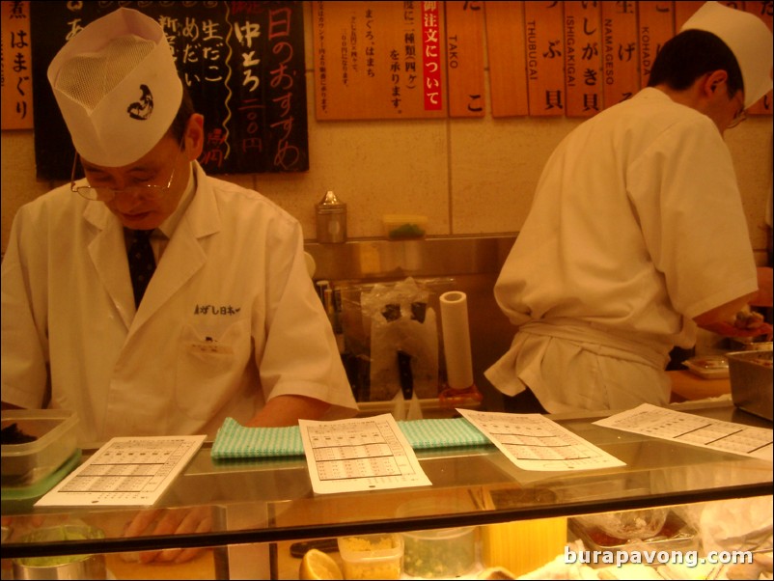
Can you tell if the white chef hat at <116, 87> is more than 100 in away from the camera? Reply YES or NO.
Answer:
NO
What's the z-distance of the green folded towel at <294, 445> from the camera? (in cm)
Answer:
121.8 cm
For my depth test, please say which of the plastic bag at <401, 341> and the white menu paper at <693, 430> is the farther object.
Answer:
the plastic bag
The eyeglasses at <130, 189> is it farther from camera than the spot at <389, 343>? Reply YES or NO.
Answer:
NO
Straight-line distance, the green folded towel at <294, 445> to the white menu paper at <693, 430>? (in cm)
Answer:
49.9 cm
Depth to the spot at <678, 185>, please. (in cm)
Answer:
135.0 cm
